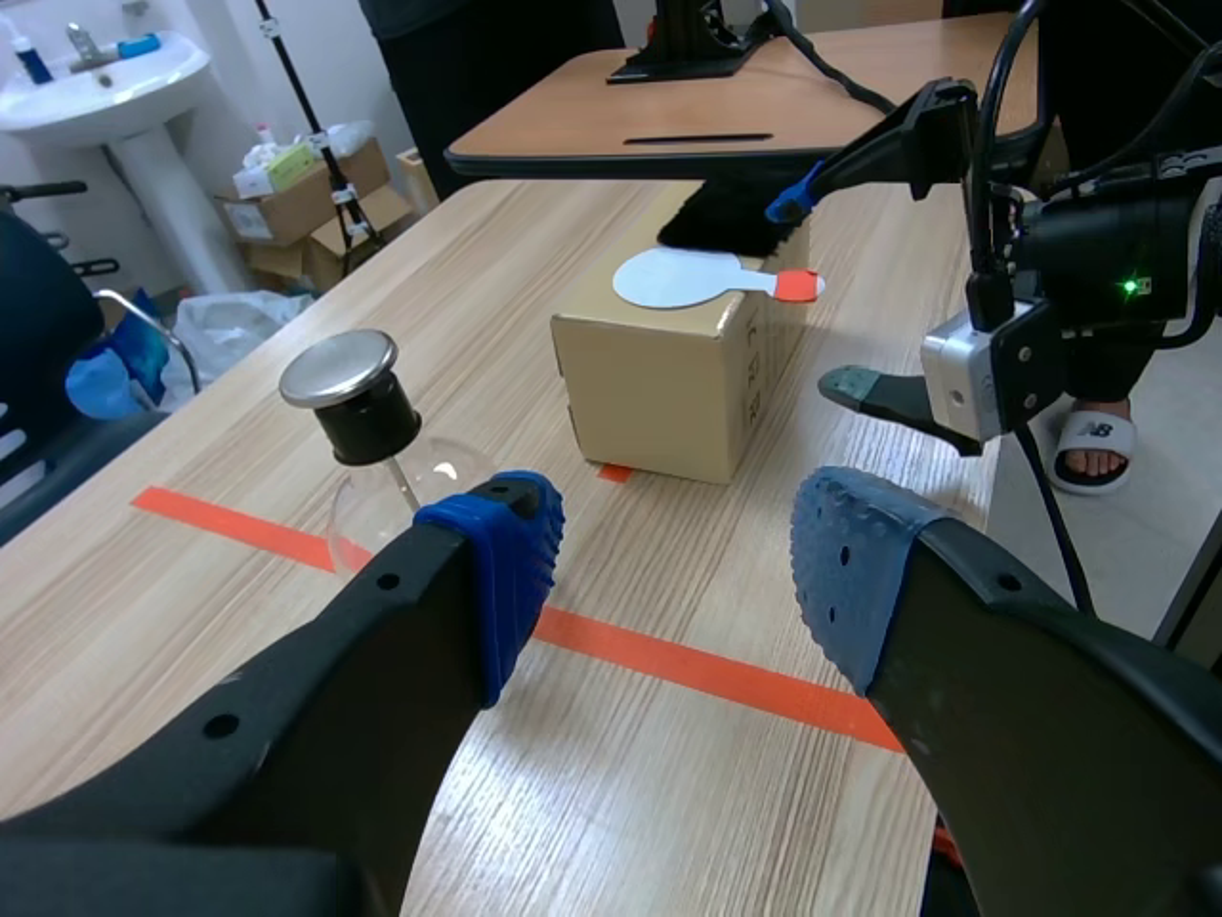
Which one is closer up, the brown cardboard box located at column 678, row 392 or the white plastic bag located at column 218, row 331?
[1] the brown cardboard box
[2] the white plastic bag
1
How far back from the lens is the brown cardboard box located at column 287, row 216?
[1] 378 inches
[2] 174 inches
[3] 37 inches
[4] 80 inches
4
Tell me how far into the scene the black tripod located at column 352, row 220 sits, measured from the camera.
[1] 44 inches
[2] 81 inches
2
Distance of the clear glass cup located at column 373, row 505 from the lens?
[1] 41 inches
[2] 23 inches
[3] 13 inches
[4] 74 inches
3
